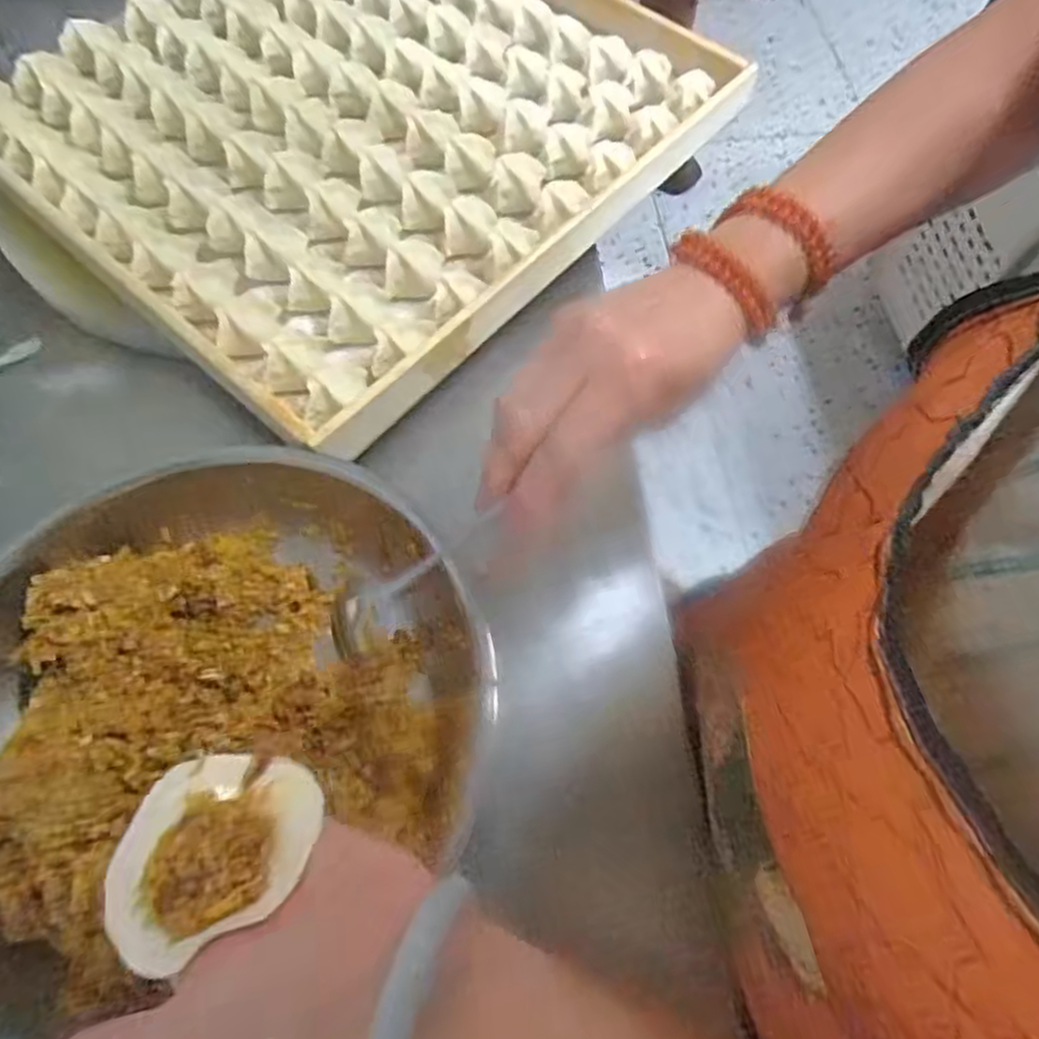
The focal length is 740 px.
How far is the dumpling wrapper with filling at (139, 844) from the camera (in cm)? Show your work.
Endpoints: (276, 757), (151, 981)
True span ~ 10.2 cm
Span in the image = sqrt((276 - 151)**2 + (981 - 757)**2) = 257 px
Distance from the camera = focal length * true span / span in the image = 740 * 10.2 / 257 = 29.4 cm
